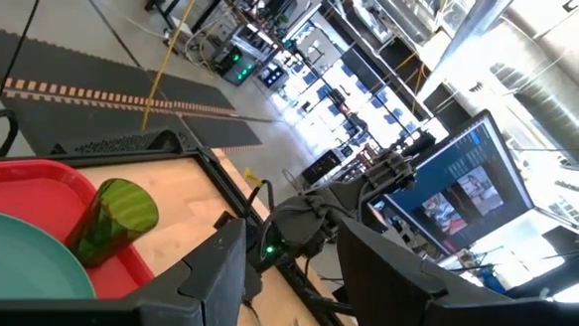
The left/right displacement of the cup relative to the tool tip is 7.9 inches left.
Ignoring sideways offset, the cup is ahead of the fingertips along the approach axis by 11.0 inches.
